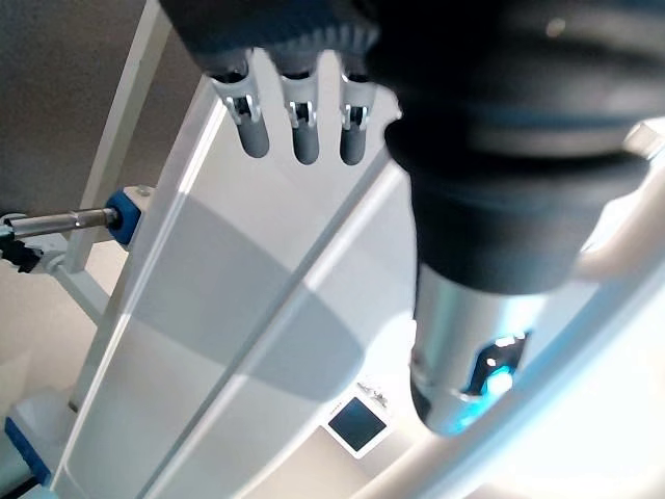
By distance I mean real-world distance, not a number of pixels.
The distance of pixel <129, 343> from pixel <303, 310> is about 211 millimetres.
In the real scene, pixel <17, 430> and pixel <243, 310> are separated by 427 millimetres, point to point.
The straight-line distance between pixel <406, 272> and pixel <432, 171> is 147 millimetres.
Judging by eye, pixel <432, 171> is 60 millimetres from the camera.
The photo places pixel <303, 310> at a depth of 233 millimetres.
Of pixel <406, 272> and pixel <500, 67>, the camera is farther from pixel <406, 272>.
